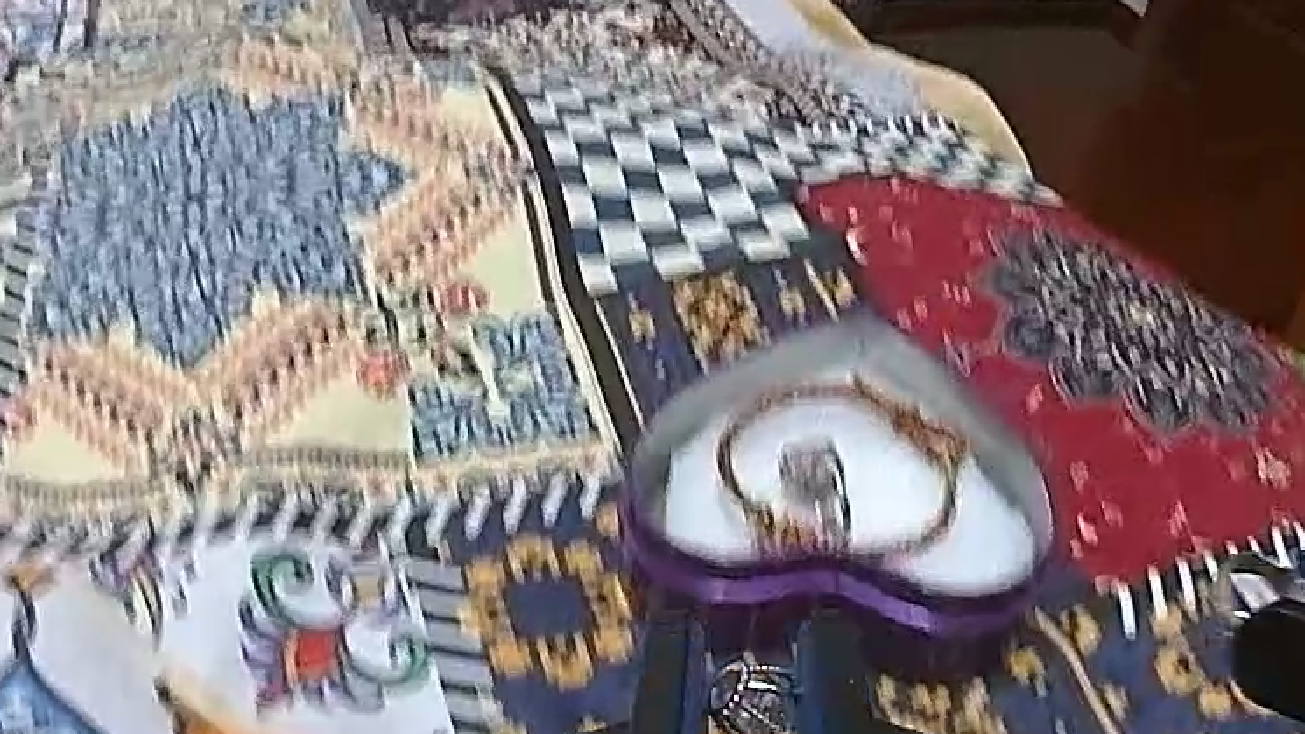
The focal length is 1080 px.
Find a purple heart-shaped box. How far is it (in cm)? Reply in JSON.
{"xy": [866, 349], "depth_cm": 29.2}
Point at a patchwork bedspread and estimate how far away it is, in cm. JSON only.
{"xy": [137, 333], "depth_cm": 27.1}
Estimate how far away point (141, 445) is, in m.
0.247
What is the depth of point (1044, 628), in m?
0.253
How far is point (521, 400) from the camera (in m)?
0.297
